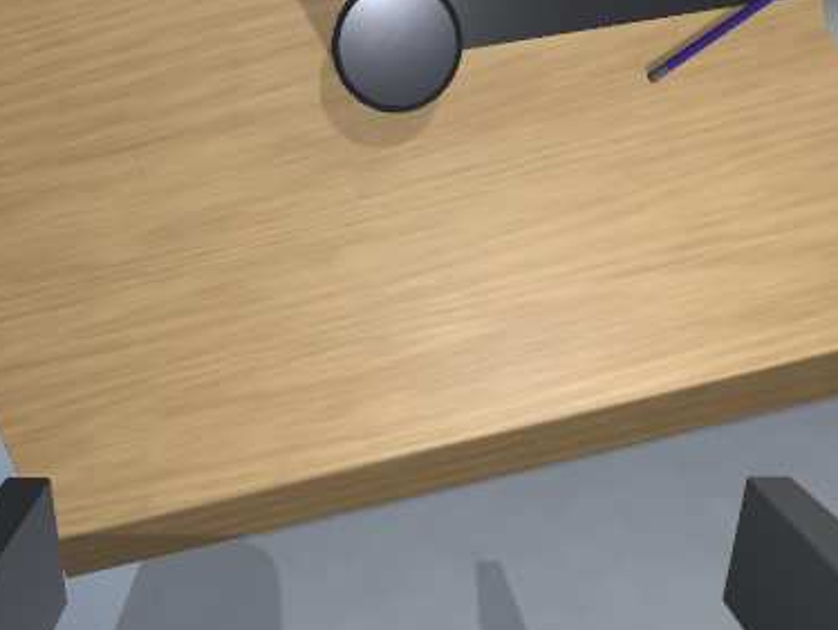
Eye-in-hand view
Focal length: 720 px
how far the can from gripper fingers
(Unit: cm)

29.5

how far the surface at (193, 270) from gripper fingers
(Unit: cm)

42.9

